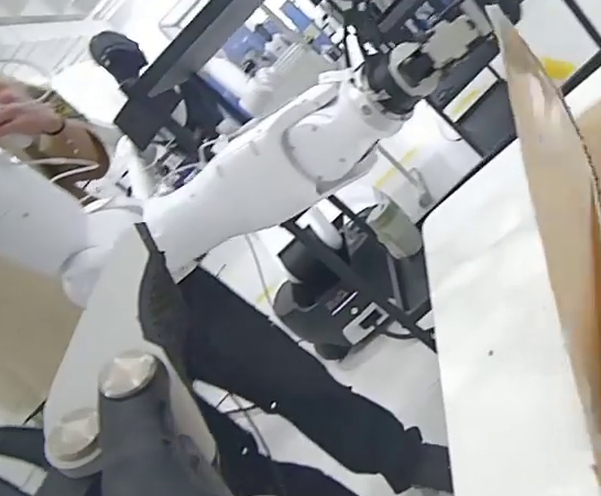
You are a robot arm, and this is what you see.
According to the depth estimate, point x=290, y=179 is 24.1 in from the camera.
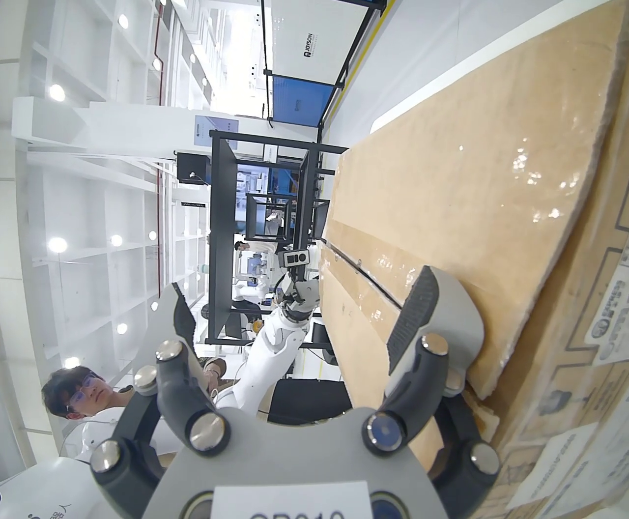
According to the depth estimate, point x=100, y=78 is 125.6 in from the camera.
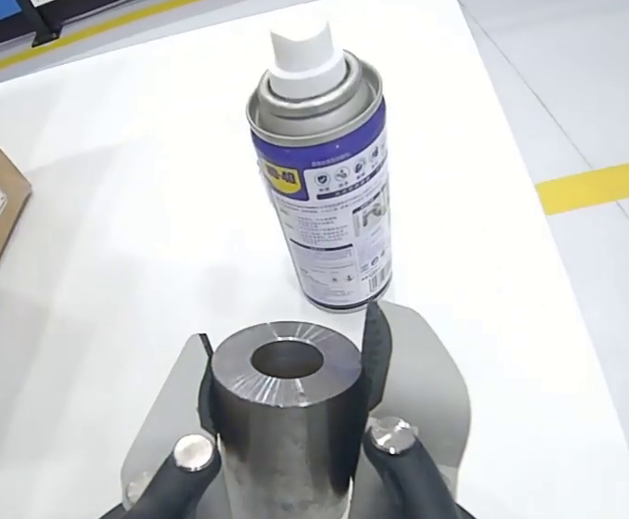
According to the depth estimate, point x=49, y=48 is 79.9 in from the camera.
